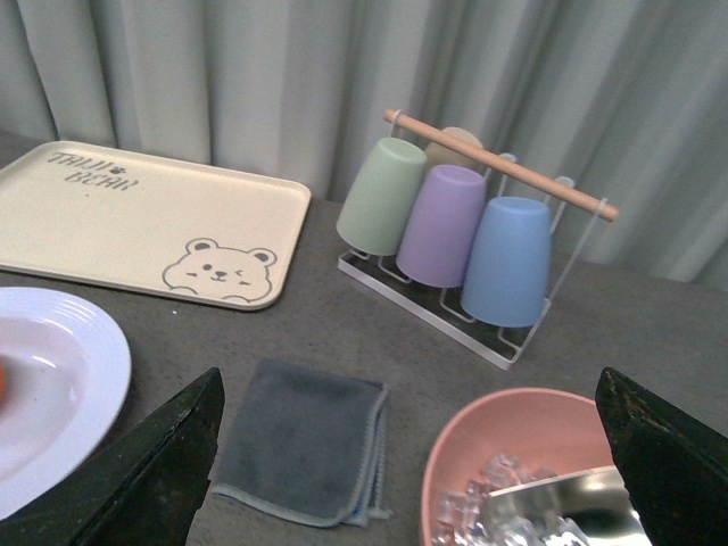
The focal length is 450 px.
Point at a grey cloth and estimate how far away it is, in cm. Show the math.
Position in the image: (302, 445)
Endpoints: (230, 430), (384, 462)
Span in pixels = √((384 − 230)² + (462 − 430)²) = 157 px
Physical span ≈ 12.7 cm
Distance from the camera = focal length × physical span ÷ span in pixels = 450 × 12.7 ÷ 157 = 36.4 cm
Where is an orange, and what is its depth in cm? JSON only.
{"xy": [3, 383], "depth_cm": 36.8}
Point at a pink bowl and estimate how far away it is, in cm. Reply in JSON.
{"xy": [512, 437], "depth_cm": 34.1}
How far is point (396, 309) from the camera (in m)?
0.519
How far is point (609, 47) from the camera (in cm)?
52.5
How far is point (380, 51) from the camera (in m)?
0.570
